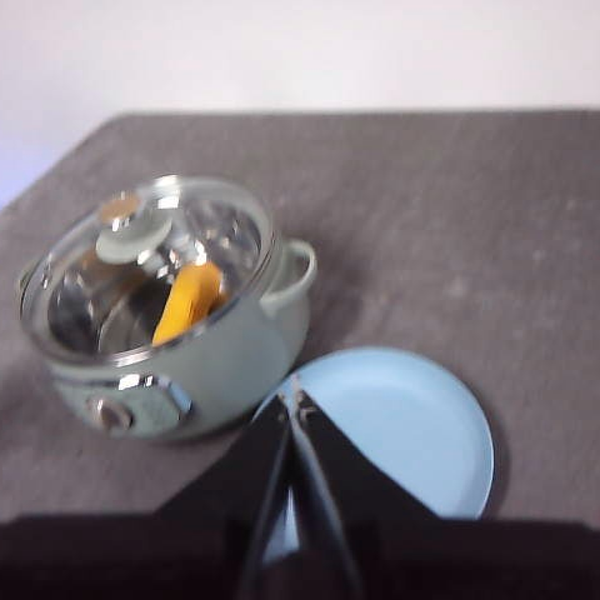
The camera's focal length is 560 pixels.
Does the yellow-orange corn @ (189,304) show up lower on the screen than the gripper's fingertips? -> no
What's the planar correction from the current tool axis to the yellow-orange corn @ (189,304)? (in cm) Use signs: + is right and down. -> -9.6, 12.4
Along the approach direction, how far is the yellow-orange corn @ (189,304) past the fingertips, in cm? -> 37.6
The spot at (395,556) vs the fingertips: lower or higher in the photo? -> lower
